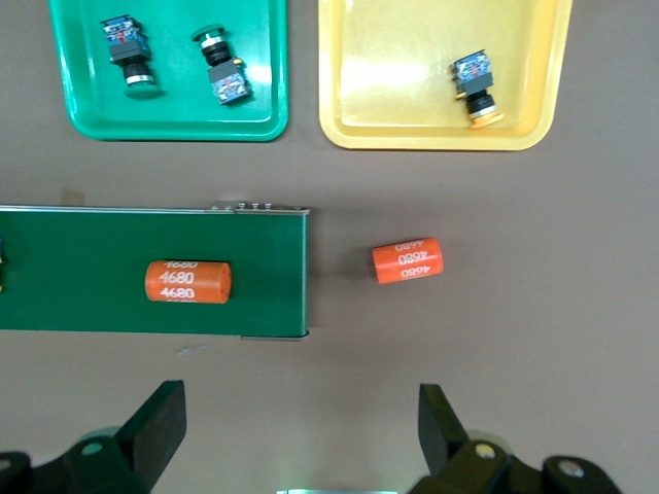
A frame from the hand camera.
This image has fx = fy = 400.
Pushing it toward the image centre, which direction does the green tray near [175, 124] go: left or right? right
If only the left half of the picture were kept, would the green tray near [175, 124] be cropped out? no
